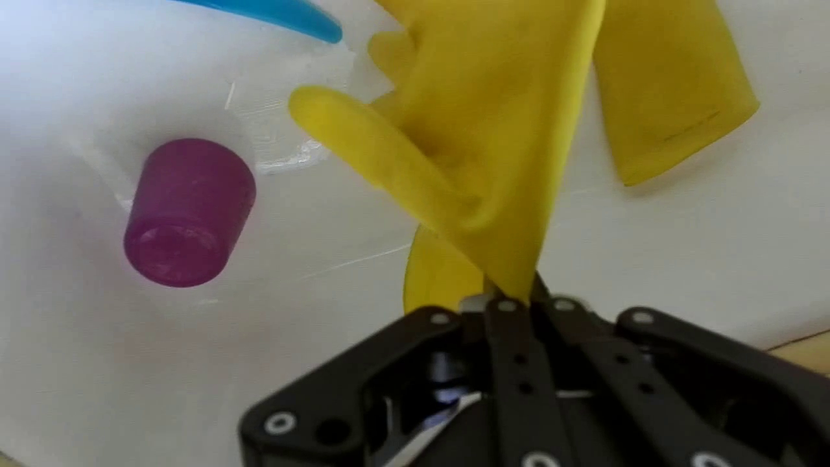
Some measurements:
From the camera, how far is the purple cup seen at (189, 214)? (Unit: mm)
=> Maybe 276 mm.
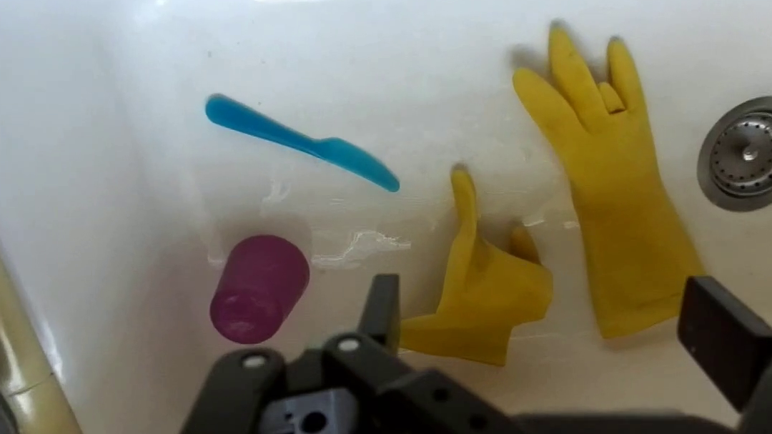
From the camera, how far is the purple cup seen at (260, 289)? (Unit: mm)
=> Maybe 422 mm.
